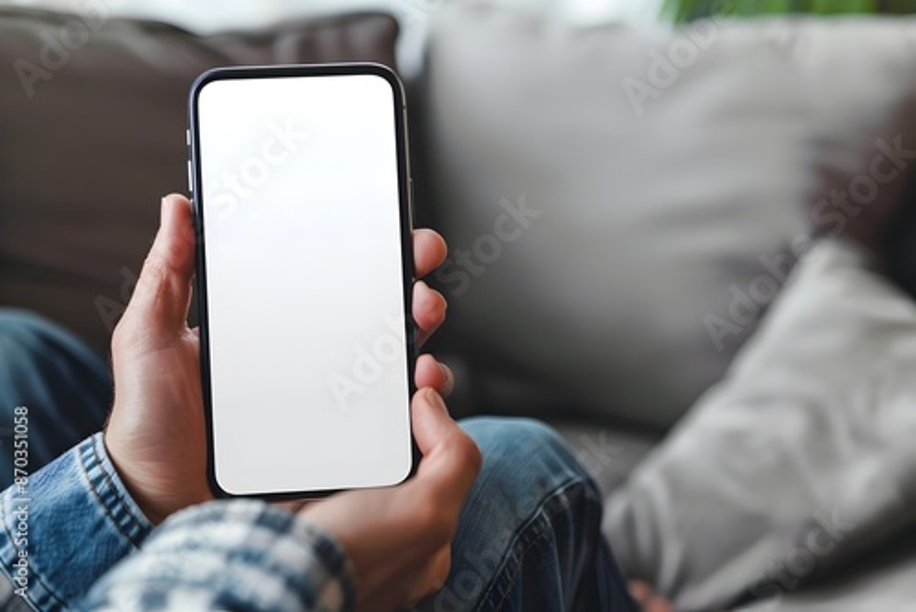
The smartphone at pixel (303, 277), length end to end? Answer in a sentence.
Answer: I'd put the smartphone at pixel (303, 277) at 14.7 cm.
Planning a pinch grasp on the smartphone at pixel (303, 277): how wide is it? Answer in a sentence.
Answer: I'd estimate 7.3 cm.
